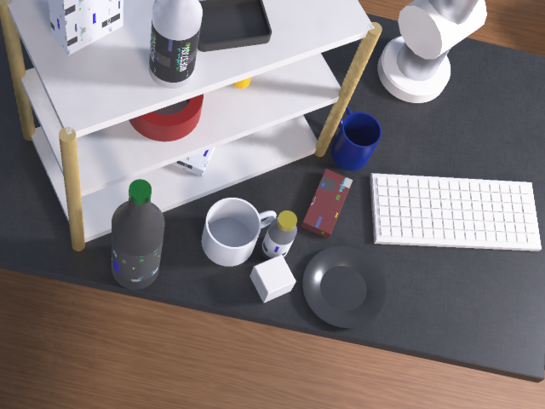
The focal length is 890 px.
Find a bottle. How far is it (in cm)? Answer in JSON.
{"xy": [279, 235], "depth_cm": 139.6}
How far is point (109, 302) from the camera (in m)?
2.334
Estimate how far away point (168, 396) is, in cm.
225.9
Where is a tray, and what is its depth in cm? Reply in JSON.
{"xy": [232, 25], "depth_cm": 120.8}
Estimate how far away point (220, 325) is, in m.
2.357
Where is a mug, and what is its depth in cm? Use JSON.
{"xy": [232, 231], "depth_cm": 149.3}
